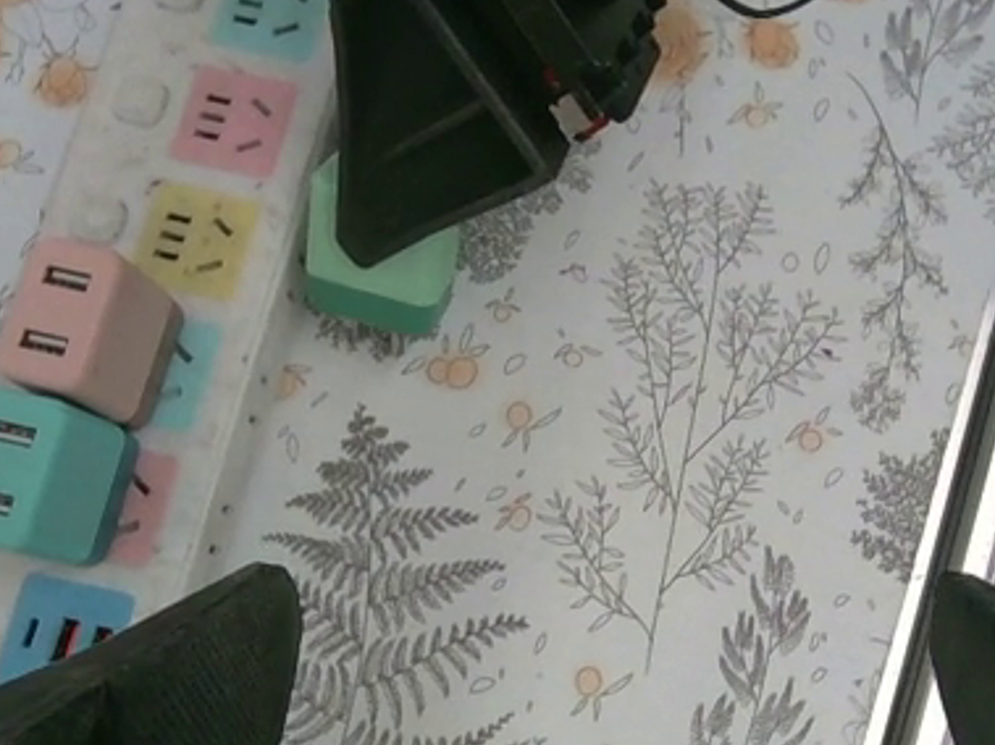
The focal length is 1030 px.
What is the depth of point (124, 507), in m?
0.301
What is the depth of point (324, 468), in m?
0.336
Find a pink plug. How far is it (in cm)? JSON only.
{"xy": [82, 331], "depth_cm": 26.5}
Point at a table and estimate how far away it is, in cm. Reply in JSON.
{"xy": [639, 355], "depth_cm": 34.6}
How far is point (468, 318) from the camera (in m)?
0.347
